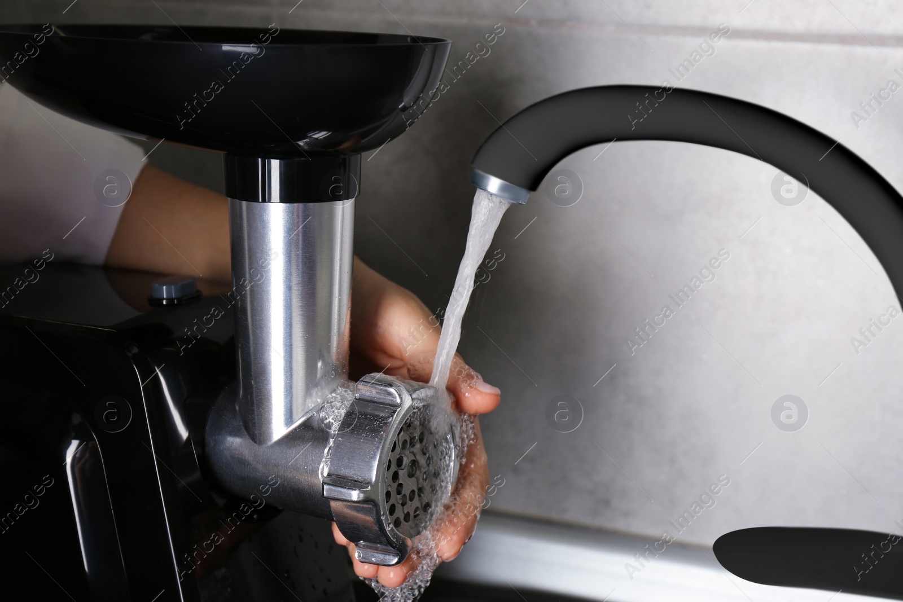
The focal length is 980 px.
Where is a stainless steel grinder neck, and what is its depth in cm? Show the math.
Location: (310, 372)
Opposite edges: (259, 159), (375, 563)
Size in the image = sqrt((375 - 259)^2 + (563 - 159)^2) = 420 px
Actual size: about 15.8 cm
Distance = focal length * actual size / size in the image = 980 * 15.8 / 420 = 36.9 cm
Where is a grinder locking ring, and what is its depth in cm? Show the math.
Location: (389, 468)
Opposite edges: (373, 563), (404, 381)
Size in the image = sqrt((404 - 373)^2 + (563 - 381)^2) = 185 px
Actual size: about 6.9 cm
Distance = focal length * actual size / size in the image = 980 * 6.9 / 185 = 36.6 cm
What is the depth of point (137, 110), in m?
0.324
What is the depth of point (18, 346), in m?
0.380
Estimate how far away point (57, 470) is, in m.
0.370
